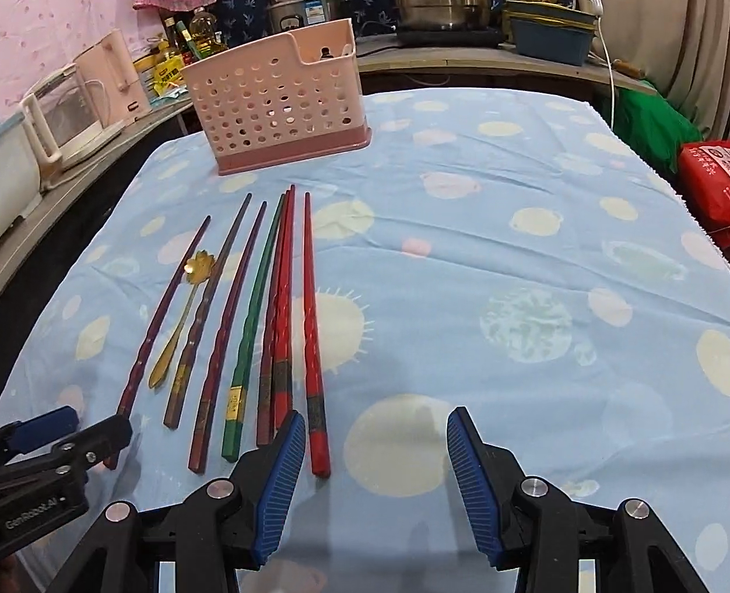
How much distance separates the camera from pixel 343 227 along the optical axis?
26.8cm

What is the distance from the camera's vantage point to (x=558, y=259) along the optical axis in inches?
8.27

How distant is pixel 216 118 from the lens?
1.139 ft

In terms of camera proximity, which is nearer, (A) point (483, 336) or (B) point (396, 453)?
(B) point (396, 453)

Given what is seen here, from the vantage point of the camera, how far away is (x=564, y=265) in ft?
0.676

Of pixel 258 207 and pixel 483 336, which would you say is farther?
pixel 258 207

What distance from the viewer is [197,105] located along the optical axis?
33.7 cm

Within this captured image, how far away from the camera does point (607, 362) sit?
0.155 metres

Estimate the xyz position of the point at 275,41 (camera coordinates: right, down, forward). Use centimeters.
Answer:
(-8.8, -25.0, 28.1)

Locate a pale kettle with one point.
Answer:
(81, 108)

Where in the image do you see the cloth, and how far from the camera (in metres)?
(548, 264), 0.209 metres

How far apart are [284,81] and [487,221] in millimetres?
246

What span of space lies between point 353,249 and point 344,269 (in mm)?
21

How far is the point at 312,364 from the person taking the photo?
183mm

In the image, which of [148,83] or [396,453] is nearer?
[396,453]

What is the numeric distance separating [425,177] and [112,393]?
29.9cm

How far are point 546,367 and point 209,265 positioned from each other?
23.8cm

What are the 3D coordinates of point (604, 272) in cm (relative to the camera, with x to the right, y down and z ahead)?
(15.4, -1.9, 19.7)

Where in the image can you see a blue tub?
(548,37)

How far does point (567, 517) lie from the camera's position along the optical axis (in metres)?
0.057
